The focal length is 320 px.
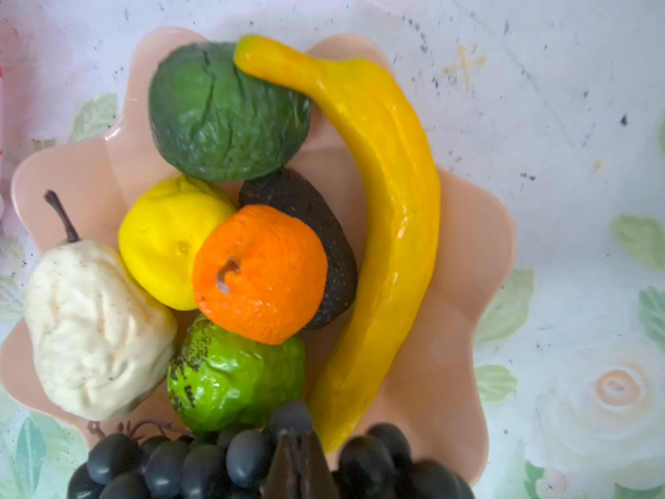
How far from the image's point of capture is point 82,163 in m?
0.161

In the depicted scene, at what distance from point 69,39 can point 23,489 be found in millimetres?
318

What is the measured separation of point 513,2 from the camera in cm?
21.5

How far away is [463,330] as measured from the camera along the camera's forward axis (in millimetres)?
146

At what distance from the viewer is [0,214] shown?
6.91 inches

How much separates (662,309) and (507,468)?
0.410ft

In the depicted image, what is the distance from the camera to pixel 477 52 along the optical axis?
0.703ft

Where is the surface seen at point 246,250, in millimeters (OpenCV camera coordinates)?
(-33, 1, 116)

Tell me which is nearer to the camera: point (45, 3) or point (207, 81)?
point (207, 81)

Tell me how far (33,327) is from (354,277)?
145mm

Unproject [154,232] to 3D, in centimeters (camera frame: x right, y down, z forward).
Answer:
(-8.4, -0.7, 14.0)

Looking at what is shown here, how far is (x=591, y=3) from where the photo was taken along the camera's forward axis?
21.4cm

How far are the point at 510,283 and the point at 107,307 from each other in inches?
8.69

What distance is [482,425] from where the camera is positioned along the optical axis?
0.437ft

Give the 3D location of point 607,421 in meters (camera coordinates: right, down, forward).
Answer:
(0.163, 0.096, 0.203)

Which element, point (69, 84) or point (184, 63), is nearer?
point (184, 63)

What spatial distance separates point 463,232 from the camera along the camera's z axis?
5.83 inches

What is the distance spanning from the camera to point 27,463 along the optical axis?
20.7 cm

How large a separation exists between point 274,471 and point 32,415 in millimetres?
263

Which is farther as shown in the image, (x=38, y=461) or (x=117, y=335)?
(x=38, y=461)

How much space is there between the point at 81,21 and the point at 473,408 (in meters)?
0.336
